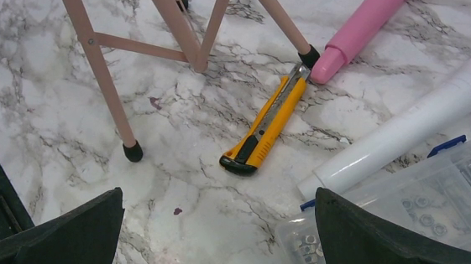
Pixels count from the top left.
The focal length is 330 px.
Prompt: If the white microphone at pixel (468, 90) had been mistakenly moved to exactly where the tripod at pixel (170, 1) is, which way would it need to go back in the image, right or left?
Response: Right

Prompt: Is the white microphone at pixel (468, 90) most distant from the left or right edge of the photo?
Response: Left

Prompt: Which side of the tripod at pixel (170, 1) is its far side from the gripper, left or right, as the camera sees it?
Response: Left

